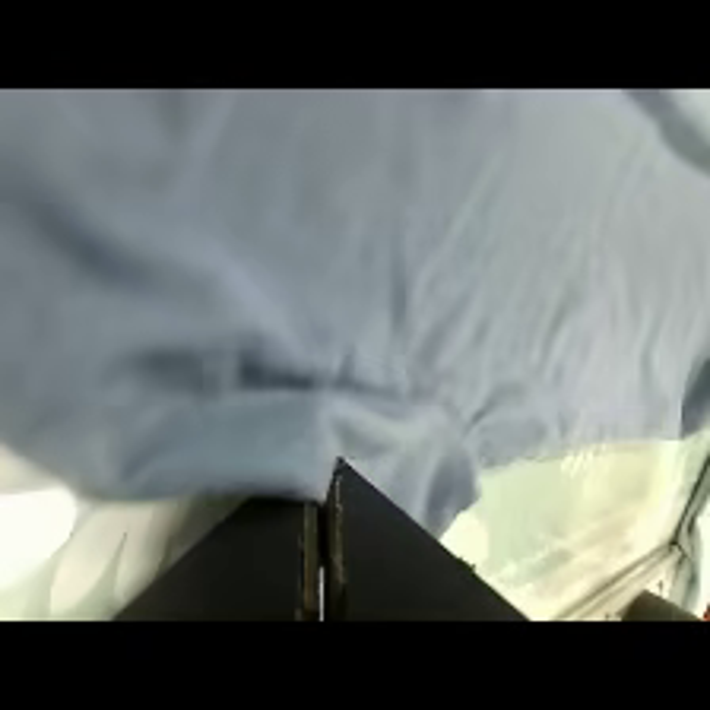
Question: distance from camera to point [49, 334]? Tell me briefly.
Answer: The range from the camera to point [49, 334] is 15.7 cm.

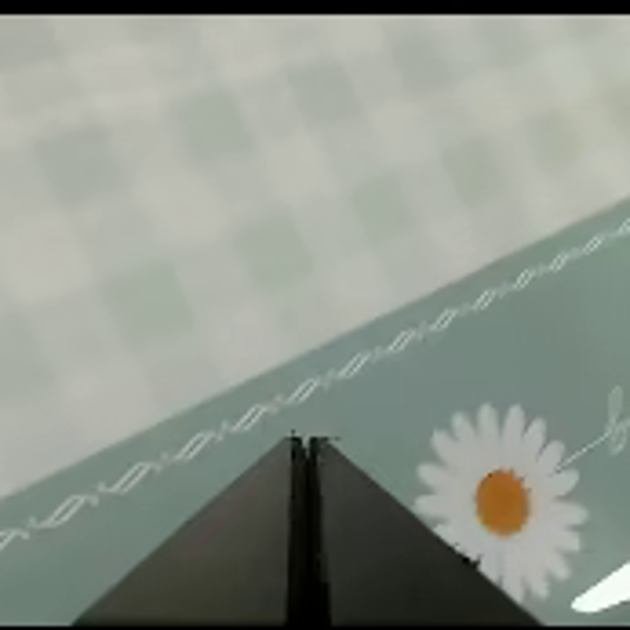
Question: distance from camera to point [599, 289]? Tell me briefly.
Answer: The range from the camera to point [599, 289] is 58.2 cm.

